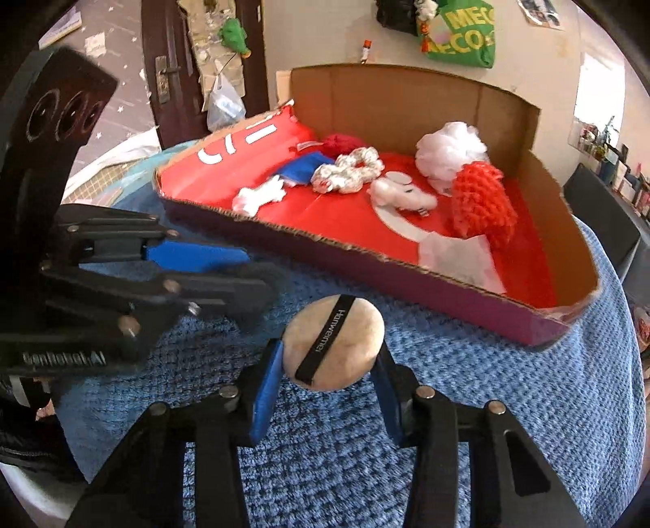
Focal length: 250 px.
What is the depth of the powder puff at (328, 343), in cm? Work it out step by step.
Physical size: about 4.4 cm
Opposite edges: (283, 346), (383, 340)
Size in pixels = sqrt((383 - 283)^2 + (346 - 340)^2) = 100 px
Depth = focal length * physical size / size in pixels = 250 * 4.4 / 100 = 11.0 cm
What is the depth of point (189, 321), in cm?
14.8
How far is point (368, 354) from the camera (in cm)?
9.8
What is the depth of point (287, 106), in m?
0.307
